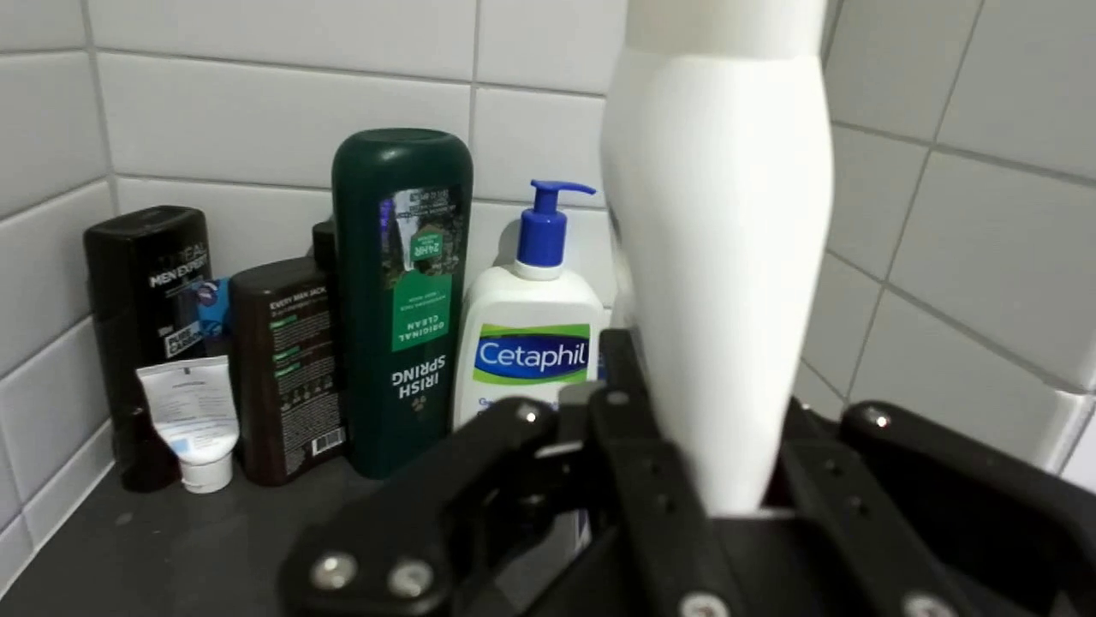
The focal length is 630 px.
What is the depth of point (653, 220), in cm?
11.0
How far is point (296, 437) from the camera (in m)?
0.410
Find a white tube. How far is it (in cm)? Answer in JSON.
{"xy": [195, 425], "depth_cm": 39.1}
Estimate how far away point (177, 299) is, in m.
0.381
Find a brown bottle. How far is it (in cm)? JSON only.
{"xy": [286, 386], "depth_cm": 39.0}
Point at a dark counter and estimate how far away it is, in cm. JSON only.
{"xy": [249, 549], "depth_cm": 36.6}
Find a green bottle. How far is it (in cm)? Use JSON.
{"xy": [406, 290], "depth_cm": 37.7}
